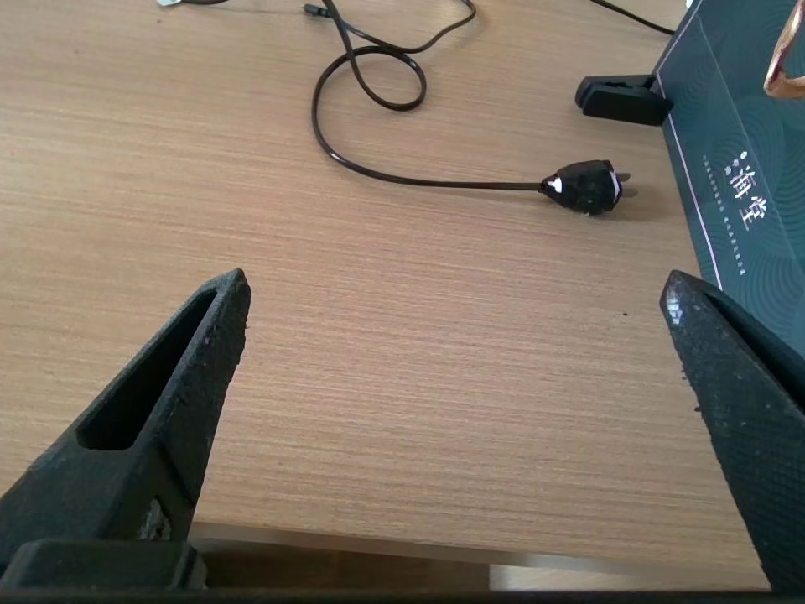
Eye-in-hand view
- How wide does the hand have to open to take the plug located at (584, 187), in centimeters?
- ~3.5cm
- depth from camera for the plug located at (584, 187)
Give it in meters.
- ~0.351m
